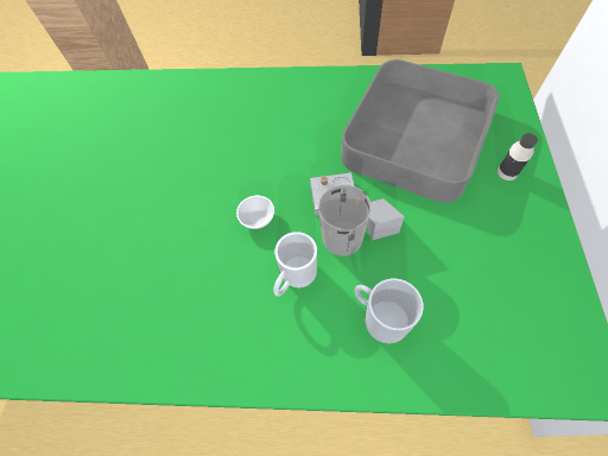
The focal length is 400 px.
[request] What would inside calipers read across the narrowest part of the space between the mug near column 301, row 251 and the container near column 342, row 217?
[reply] 33 mm
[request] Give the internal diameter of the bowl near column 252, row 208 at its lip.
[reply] 76 mm
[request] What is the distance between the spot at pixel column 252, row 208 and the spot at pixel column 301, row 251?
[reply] 162 mm
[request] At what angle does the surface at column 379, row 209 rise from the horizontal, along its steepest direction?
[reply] 37 degrees
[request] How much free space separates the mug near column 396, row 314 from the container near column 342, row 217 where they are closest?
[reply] 90 mm
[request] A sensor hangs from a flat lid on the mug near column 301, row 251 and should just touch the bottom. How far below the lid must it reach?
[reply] 95 mm
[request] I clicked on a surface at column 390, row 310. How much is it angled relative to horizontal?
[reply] 1 degree
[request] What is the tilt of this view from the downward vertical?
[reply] 29 degrees
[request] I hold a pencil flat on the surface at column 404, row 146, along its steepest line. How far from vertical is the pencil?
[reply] 90 degrees
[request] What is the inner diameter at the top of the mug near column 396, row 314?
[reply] 83 mm
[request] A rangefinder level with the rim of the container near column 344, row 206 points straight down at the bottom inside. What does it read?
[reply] 125 mm
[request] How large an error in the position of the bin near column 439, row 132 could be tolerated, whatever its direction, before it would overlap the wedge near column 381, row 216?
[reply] 41 mm
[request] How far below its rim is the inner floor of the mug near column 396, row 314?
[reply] 105 mm
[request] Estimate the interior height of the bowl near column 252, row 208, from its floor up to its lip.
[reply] 29 mm
